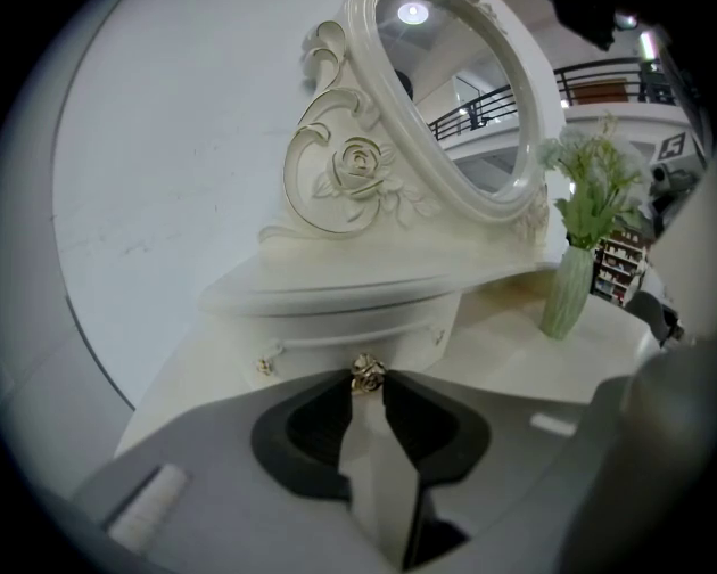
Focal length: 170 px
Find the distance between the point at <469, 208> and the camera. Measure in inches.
around 8.8 in
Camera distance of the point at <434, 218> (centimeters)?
around 22.3 cm
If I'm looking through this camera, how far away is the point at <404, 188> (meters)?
around 0.196 m
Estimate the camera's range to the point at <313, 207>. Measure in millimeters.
around 179 mm
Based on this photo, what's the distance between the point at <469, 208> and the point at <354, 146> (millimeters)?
around 189 mm
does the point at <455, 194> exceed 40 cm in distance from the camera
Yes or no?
no
